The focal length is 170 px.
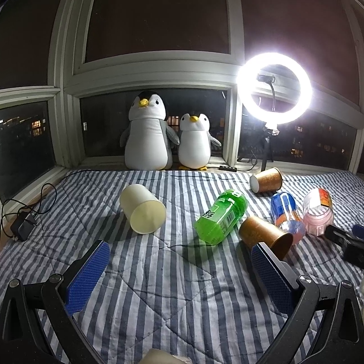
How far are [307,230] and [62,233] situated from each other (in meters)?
0.564

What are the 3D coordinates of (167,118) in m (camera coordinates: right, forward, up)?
(-0.060, 0.679, 0.263)

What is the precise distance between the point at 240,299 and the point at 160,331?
0.401ft

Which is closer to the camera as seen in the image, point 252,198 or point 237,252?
point 237,252

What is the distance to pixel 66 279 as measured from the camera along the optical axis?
0.202ft

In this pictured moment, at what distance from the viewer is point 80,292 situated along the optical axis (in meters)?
0.064

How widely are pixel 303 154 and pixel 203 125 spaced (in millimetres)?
585

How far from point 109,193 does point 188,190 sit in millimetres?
226

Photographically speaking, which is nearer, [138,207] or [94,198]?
[138,207]

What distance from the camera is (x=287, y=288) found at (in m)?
0.061

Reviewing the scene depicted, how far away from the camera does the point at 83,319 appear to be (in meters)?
0.150

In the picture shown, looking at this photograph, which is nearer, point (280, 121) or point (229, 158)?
point (280, 121)

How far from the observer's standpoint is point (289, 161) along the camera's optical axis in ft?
2.504

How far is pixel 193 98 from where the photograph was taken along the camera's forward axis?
64.9 cm

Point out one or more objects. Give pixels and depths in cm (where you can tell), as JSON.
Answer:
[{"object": "green bottle", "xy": [221, 216], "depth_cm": 29.6}, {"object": "ring light", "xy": [274, 89]}, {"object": "cream paper cup", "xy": [143, 213], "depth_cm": 31.0}]

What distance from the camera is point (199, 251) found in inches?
11.48

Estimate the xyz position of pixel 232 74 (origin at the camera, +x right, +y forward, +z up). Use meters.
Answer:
(0.188, 0.541, 0.407)

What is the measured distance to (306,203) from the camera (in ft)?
1.114
